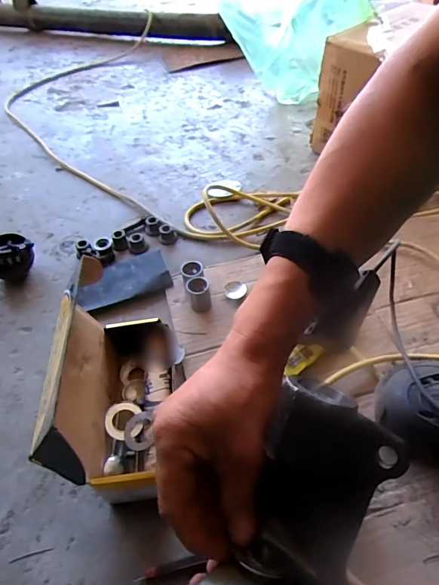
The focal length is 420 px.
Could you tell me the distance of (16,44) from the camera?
128.5 centimetres

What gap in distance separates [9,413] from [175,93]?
2.695 feet

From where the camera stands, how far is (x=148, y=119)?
0.94 meters

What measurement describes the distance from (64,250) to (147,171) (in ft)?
0.78

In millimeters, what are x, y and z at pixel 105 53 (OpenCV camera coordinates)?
(-325, -684, 1202)

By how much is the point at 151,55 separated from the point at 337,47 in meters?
0.72

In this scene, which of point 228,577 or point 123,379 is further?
point 123,379

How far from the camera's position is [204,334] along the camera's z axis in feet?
1.75

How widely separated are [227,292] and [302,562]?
13.64 inches

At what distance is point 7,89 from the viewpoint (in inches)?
42.48

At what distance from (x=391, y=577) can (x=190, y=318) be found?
34.1 centimetres

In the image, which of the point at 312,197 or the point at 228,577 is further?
the point at 312,197

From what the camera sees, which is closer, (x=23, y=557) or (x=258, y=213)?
(x=23, y=557)

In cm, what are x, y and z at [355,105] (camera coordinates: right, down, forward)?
(9.5, -13.0, 29.2)

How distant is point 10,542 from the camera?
0.40 m

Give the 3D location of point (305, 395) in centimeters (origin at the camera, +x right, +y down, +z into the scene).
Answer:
(4.7, 5.7, 23.3)

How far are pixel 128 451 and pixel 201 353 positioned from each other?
14.4 cm

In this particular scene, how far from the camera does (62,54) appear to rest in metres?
1.22

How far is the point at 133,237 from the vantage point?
2.111 feet

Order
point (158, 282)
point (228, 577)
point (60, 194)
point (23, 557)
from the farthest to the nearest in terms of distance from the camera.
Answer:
point (60, 194), point (158, 282), point (23, 557), point (228, 577)

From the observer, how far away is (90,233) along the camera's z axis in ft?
2.26

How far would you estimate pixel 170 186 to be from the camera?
0.77 m

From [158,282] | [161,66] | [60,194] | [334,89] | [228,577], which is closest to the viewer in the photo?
[228,577]
